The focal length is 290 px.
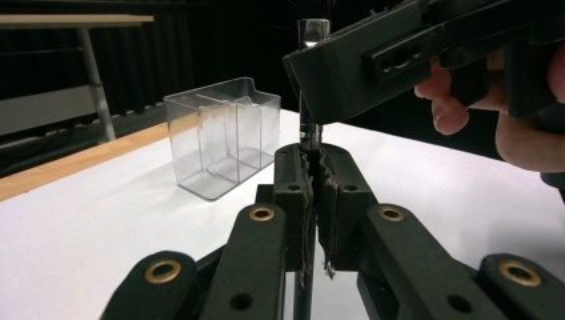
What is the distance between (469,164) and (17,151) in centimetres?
221.7

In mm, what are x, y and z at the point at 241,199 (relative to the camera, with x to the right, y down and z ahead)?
(-44, 42, 314)

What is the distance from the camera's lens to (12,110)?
130.8cm

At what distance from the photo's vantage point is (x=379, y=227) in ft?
0.215

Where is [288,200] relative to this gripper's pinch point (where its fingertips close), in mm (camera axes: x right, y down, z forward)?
(-8, 3, -37)

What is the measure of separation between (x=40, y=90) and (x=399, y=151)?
209.9 centimetres

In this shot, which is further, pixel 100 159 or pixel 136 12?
pixel 136 12

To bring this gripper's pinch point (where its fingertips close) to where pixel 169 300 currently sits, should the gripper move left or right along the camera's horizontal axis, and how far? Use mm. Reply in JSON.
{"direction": "left", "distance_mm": 28}

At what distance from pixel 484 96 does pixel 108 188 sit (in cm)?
34.7

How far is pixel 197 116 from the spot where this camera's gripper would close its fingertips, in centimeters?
18.9

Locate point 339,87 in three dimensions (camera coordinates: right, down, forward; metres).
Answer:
(0.017, -0.021, 0.085)

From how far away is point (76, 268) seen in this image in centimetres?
22.4

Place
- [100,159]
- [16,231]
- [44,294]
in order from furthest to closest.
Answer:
[100,159], [16,231], [44,294]

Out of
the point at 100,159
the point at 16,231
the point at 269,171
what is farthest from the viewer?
the point at 100,159

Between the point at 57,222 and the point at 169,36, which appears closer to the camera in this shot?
the point at 57,222

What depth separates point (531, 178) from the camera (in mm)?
379

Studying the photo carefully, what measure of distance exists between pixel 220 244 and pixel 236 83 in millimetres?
203

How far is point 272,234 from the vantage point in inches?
2.51

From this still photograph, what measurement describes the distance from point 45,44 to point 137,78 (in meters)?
0.611

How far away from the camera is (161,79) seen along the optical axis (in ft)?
7.789

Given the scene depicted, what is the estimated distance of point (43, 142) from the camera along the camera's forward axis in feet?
5.930

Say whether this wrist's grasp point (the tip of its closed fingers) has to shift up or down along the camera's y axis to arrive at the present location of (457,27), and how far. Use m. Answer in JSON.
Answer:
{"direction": "up", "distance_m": 0.045}

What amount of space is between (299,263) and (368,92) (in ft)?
0.182

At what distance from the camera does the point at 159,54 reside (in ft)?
7.464

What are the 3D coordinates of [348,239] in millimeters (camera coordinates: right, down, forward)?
(18, 21, 79)

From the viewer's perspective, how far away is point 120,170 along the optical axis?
356mm
